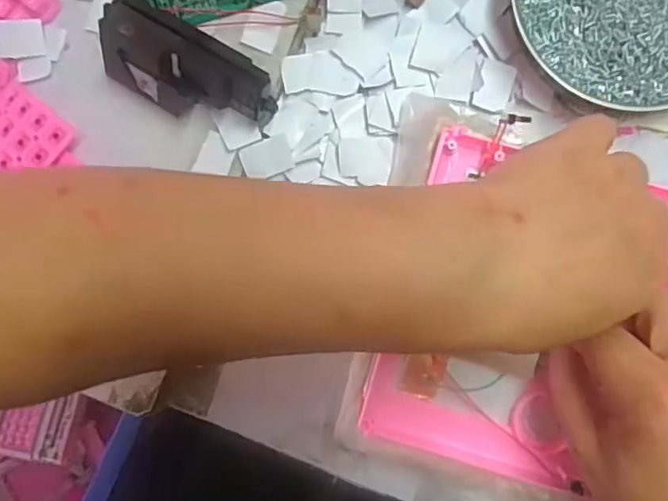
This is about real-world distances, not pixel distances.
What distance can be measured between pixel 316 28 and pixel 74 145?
0.509 ft

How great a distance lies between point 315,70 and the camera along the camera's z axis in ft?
1.113

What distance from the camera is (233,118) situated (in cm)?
33.9

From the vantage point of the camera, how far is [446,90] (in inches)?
13.22

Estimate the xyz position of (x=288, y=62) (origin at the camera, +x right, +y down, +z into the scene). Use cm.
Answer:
(-2.5, -10.8, 33.8)

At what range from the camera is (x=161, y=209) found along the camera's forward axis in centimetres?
19.0

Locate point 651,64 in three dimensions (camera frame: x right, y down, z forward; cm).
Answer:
(17.6, -10.3, 31.1)

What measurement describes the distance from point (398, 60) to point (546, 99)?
0.089m

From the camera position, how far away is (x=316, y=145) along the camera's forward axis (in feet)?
1.114

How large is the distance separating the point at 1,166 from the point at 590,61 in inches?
13.26

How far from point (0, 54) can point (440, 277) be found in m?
0.305

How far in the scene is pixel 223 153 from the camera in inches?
13.26

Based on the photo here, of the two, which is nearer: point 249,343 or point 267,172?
point 249,343

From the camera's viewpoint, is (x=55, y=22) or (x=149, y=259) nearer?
(x=149, y=259)

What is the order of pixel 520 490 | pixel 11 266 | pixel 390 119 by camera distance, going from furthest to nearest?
pixel 390 119 > pixel 520 490 > pixel 11 266

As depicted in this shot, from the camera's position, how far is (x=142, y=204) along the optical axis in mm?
189

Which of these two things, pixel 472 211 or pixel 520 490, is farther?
pixel 520 490

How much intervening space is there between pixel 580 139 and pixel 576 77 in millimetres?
104

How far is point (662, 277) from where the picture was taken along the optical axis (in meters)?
0.224

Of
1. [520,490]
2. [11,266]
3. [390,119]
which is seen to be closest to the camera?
[11,266]

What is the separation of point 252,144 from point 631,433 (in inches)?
9.38

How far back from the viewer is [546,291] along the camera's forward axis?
0.641 feet

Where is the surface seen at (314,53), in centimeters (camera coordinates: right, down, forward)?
(-1.0, -11.4, 34.0)
